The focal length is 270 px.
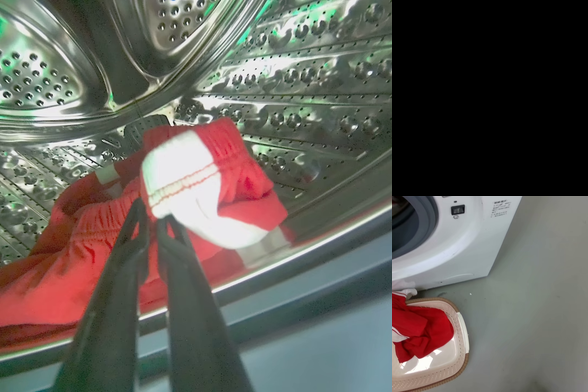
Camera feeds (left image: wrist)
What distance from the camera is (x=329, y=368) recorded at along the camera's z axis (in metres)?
0.14

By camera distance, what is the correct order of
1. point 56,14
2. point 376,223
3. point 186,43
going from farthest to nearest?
point 186,43
point 56,14
point 376,223

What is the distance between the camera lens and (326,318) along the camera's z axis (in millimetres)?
148

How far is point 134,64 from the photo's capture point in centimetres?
34.5

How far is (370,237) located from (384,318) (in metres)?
0.04

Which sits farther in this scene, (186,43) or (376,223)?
(186,43)

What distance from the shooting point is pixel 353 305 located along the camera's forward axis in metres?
0.14

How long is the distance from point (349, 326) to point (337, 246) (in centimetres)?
3.9

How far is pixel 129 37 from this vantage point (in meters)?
0.32

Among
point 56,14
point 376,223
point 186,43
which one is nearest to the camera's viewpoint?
point 376,223

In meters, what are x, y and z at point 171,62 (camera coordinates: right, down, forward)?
(-0.034, -0.181, 0.361)

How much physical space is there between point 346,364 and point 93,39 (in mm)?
365

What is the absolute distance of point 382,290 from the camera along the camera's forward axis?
0.14 metres

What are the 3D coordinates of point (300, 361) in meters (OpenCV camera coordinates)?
(0.051, 0.082, 0.142)

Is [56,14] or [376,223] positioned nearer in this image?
[376,223]

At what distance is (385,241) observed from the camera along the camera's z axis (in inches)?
5.71

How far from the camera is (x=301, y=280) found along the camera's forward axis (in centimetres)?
16.0

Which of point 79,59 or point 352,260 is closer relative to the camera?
point 352,260

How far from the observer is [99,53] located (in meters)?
0.31

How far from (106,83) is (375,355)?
1.199ft

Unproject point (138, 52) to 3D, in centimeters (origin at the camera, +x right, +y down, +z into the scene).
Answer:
(-7.4, -18.5, 33.5)

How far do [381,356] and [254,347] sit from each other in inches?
2.23

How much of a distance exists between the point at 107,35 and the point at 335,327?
35.0 cm
